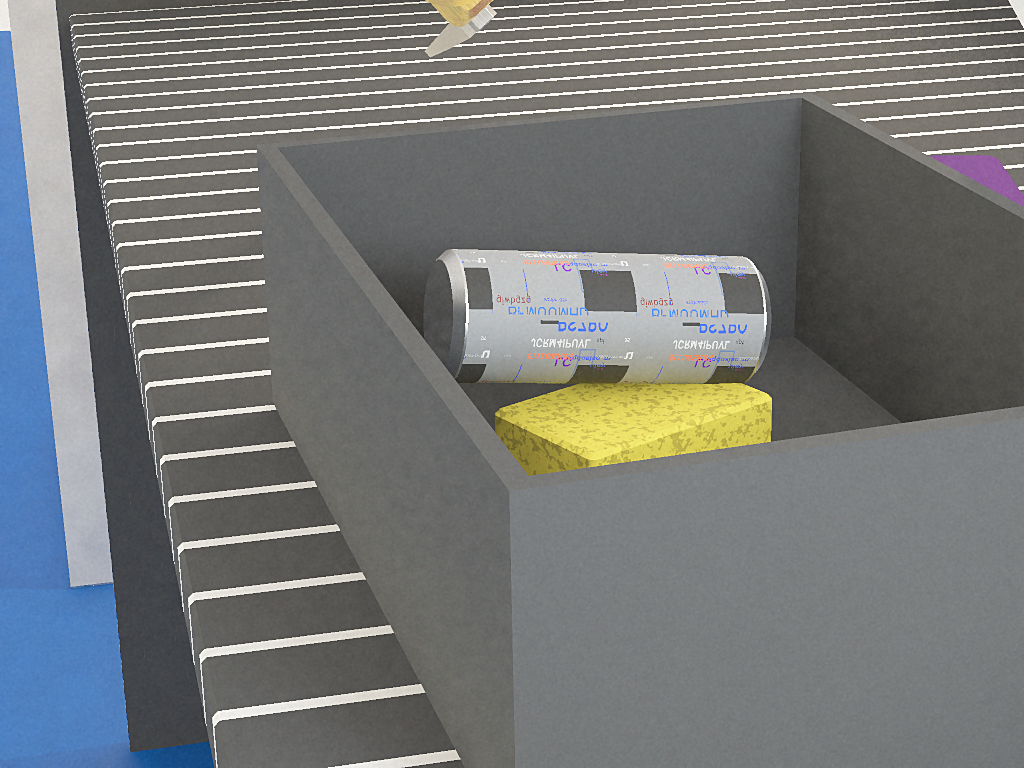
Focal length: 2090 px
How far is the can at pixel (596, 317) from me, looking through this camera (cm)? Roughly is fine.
82 centimeters
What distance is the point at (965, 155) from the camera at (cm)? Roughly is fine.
131 centimeters
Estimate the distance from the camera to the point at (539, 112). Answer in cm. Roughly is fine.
143 centimeters
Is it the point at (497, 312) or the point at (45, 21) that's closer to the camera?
the point at (497, 312)
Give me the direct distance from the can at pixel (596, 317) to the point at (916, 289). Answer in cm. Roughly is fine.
15 centimeters
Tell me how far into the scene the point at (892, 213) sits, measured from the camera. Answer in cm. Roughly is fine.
89 centimeters
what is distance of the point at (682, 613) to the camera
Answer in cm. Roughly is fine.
59 centimeters
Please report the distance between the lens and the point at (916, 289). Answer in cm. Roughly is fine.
87 centimeters
